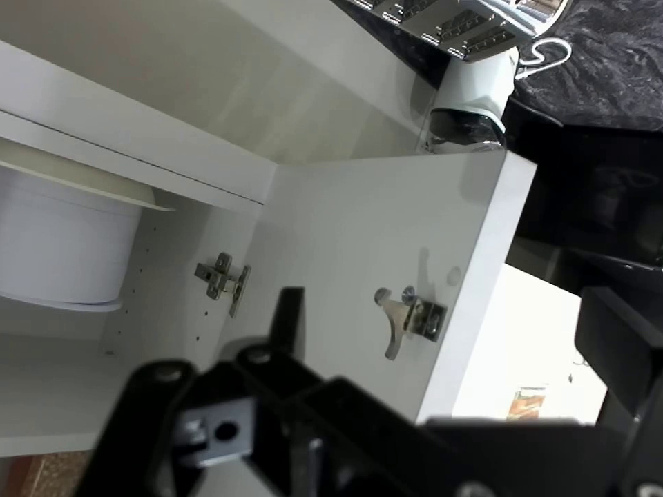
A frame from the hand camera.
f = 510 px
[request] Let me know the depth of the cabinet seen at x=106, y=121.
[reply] around 18.3 inches
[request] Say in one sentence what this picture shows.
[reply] The picture shows a tilted close view of an open white cabinet with a black gripper in front of it.
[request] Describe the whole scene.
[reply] A white cabinet stands open, with metal fittings on its door and inside wall and a round white item on a shelf. Black gripper parts are in the foreground, and a shiny metal object and dark glossy surfaces are beyond the door. The view is tilted.
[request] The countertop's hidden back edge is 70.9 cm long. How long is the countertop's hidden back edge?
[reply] 70.9 cm
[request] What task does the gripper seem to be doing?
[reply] Opening or closing a cabinet door
